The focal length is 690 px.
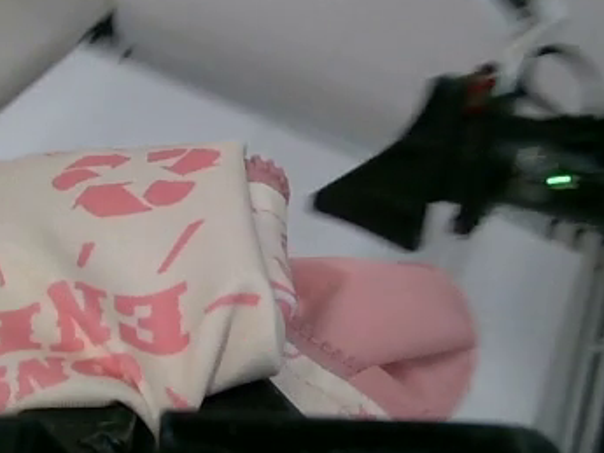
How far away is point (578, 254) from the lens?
0.831 m

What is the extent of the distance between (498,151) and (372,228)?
8.5 centimetres

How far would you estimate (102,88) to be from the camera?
0.916 m

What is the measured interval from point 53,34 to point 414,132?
67.1cm

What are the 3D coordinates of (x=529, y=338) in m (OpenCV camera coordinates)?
(0.233, 0.116, 0.744)

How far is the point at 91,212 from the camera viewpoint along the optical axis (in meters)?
0.117

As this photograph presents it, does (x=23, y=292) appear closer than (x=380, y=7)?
Yes

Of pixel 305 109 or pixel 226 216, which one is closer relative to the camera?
pixel 226 216

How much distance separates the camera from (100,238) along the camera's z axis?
11.2 cm

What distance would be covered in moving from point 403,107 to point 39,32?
48.0 centimetres

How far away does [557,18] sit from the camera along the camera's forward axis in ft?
1.338

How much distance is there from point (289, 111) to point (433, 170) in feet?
1.911

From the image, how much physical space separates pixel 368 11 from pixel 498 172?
45.6 centimetres

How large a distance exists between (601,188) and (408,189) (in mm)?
101

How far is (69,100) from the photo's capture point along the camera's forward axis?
0.890m

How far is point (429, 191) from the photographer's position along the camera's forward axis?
40.4 centimetres

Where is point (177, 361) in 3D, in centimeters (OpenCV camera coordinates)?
(-1.8, 1.9, 9.7)

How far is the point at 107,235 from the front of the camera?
11.3cm

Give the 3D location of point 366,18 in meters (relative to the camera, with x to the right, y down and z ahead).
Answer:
(0.073, -0.242, 0.815)

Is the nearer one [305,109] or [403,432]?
[403,432]

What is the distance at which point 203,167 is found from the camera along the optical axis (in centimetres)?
12.4

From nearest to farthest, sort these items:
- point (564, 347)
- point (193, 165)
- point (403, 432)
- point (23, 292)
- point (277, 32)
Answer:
point (403, 432) → point (23, 292) → point (193, 165) → point (564, 347) → point (277, 32)

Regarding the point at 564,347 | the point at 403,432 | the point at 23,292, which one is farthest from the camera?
the point at 564,347
